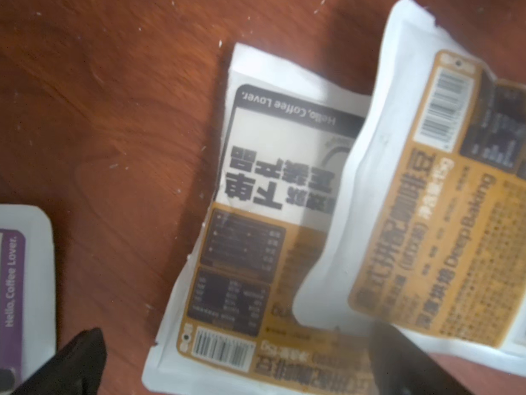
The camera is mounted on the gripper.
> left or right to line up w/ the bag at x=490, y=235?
right
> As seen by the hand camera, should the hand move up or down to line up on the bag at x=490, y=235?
up
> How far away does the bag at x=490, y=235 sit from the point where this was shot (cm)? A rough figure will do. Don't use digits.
nine centimetres
